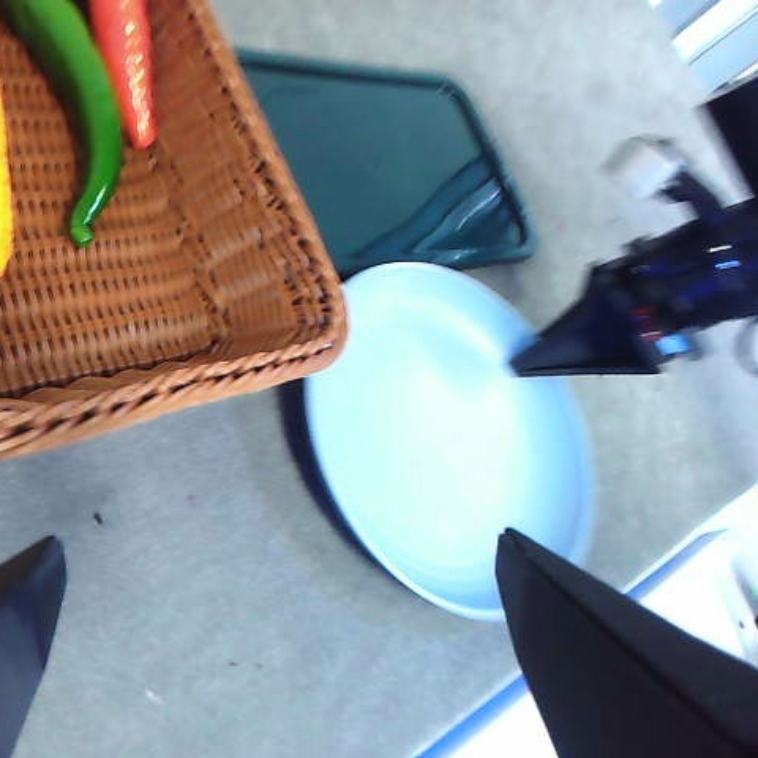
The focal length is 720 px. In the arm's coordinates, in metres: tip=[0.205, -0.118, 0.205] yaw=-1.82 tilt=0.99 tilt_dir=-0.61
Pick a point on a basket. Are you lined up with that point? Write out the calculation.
Basket: pixel (106, 403)
Spot straight below the gripper: (46, 693)
Error right in the image ≈ -0.009 m (measured parallel to the ground, though from here the point appears right of the landing spot)
Error up in the image ≈ 0.084 m
Image right, in the arm's axes = (cos(yaw), sin(yaw)) = (cos(-1.82), sin(-1.82)) = (-0.247, -0.969)
Image up, in the arm's axes = (-sin(yaw), cos(yaw)) = (0.969, -0.247)
Move = error right * image right + error up * image up = -0.009 * (-0.247, -0.969) + 0.084 * (0.969, -0.247) = (0.084, -0.012) m
New position = tip + move = (0.205, -0.118) + (0.084, -0.012) = (0.289, -0.130) m
Distance to move = sqrt(0.084^2 + (-0.012)^2) = 0.085 m
Lined up (within 0.02 m)? 0.085 >= 0.02, so no
